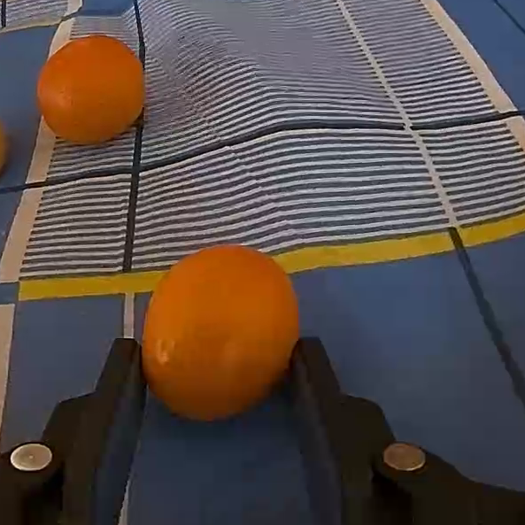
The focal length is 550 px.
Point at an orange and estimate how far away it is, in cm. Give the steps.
Position in the image: (220, 323)
Edges: (220, 245), (220, 418)
Size in the image = 418 - 245 = 173 px
Real size: about 3.7 cm
Distance = focal length * real size / size in the image = 550 * 3.7 / 173 = 11.8 cm
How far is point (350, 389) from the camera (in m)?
0.120
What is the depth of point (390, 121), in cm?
17.7
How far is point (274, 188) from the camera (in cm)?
16.5
